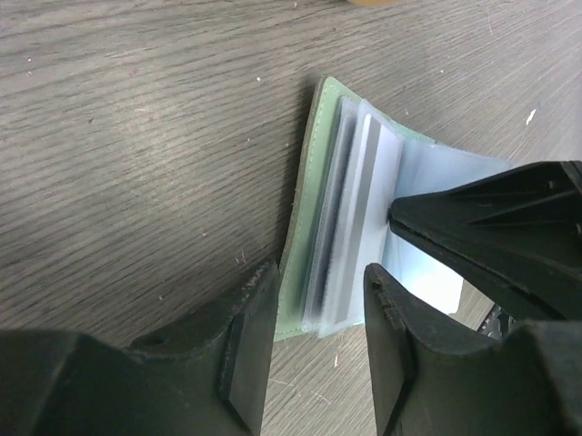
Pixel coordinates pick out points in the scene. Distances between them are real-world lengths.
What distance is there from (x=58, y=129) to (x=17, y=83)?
0.040 feet

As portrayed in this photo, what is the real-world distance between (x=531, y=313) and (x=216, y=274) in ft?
0.404

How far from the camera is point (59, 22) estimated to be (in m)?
0.096

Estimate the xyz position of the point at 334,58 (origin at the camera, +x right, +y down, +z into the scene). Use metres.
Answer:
(0.018, -0.066, 0.160)

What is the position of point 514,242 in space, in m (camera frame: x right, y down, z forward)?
(0.093, 0.010, 0.155)

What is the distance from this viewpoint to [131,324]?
119mm

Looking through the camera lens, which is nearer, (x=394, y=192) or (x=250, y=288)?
(x=250, y=288)

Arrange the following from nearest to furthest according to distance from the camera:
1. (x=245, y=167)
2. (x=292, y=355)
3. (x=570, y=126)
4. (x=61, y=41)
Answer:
(x=61, y=41), (x=245, y=167), (x=292, y=355), (x=570, y=126)

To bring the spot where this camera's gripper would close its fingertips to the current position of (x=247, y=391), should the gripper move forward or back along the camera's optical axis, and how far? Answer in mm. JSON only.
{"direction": "back", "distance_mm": 57}

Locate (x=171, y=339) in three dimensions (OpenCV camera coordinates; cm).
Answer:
(-2.2, 2.3, 7.6)

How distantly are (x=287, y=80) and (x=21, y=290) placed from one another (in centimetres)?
10.4

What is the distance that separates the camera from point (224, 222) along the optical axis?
0.446ft

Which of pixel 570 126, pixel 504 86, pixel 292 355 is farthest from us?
pixel 570 126

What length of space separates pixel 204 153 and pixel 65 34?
4.6cm

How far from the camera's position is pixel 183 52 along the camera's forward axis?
0.117 metres

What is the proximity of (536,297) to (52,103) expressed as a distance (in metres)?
0.168

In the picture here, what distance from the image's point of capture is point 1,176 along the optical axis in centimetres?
9.4

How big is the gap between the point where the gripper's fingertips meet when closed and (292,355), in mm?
46

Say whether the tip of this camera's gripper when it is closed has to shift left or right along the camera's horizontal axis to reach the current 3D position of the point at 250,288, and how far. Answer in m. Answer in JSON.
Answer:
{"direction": "left", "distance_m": 0.022}

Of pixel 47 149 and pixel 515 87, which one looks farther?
pixel 515 87

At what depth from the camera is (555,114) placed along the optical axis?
41.2cm

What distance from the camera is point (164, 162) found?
11.8 cm

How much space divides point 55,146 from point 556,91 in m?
0.475

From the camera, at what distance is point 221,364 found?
0.071m

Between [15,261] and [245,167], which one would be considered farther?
[245,167]

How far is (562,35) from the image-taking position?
388 millimetres

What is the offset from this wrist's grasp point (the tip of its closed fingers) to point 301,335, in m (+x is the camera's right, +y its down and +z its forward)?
(-0.006, 0.033, 0.023)
